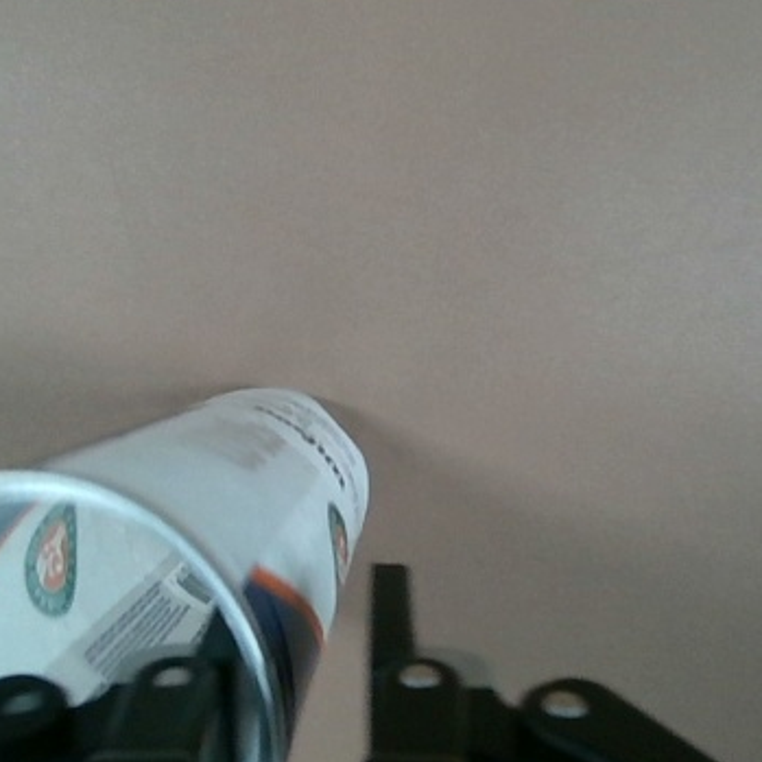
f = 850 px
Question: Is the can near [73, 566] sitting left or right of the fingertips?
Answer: left

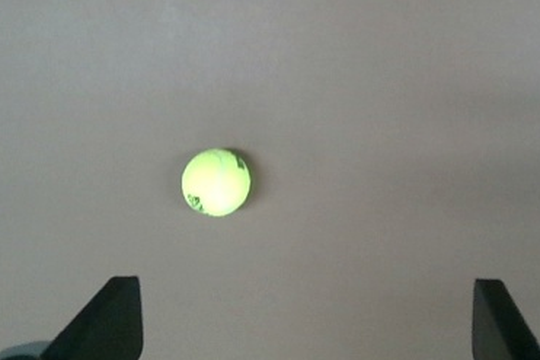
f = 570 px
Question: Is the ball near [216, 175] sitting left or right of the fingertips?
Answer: left

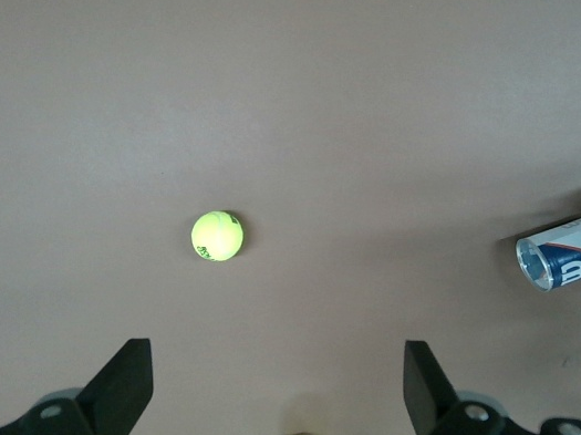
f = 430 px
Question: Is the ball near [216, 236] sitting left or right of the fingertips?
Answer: left

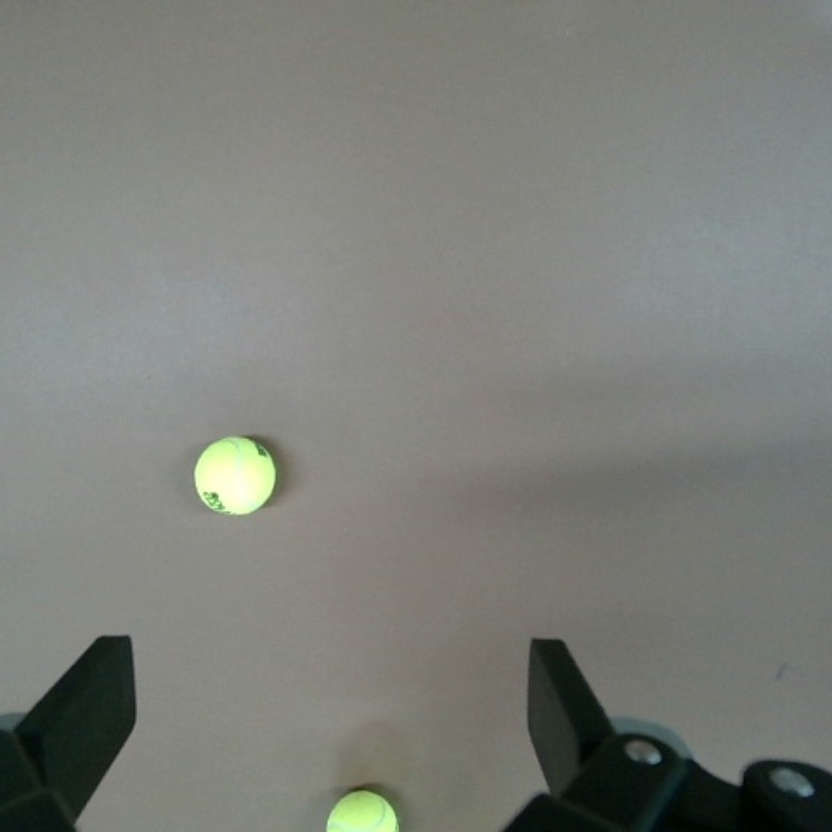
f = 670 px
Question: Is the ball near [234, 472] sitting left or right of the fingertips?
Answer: left

